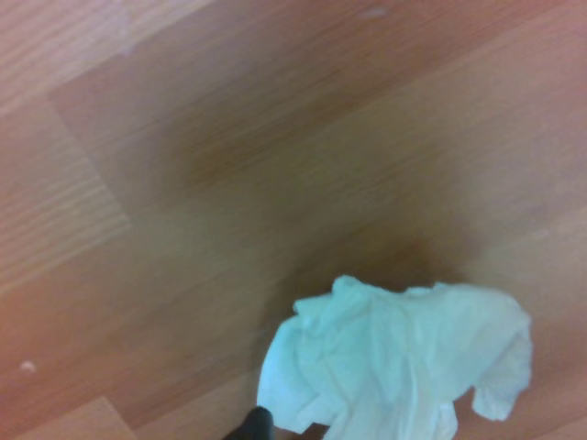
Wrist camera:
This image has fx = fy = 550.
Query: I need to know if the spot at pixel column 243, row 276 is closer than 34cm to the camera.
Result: Yes.
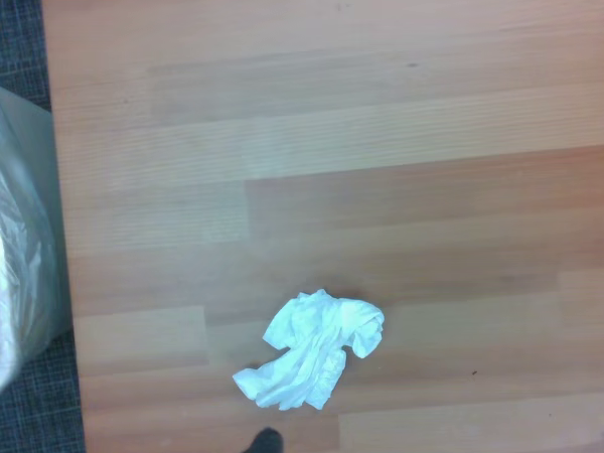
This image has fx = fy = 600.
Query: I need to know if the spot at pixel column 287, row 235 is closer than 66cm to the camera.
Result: Yes.
